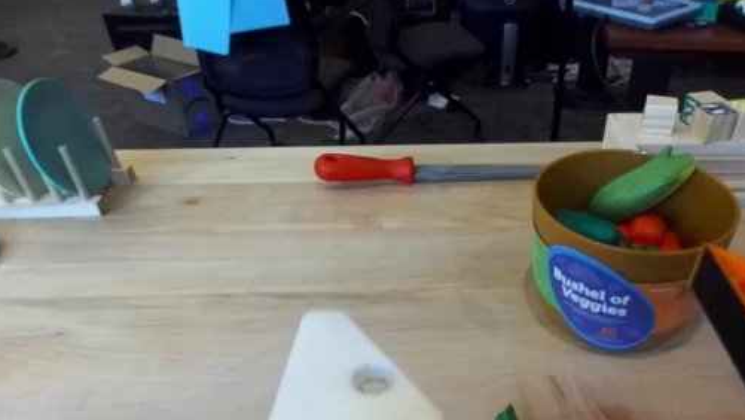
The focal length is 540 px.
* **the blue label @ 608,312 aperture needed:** 7.9 cm.
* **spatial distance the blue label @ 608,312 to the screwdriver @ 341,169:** 32.5 cm.
